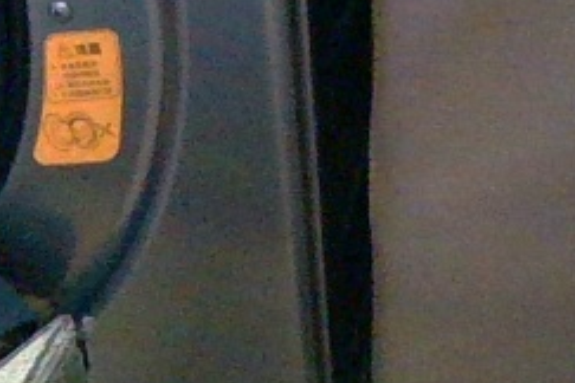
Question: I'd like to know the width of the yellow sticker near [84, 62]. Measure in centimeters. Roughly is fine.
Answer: 3 centimeters

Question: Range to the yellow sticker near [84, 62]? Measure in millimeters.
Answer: 374 millimeters

